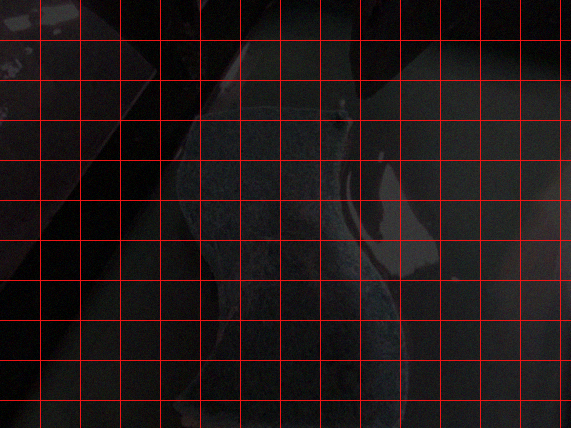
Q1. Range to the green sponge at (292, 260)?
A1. 129 mm

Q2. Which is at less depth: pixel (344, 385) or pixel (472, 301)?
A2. pixel (344, 385)

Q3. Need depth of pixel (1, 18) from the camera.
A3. 235 mm

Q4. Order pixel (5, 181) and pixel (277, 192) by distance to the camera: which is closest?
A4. pixel (277, 192)

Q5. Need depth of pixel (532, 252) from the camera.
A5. 155 mm

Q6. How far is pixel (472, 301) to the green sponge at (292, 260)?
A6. 74 mm

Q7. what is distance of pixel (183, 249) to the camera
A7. 167 mm

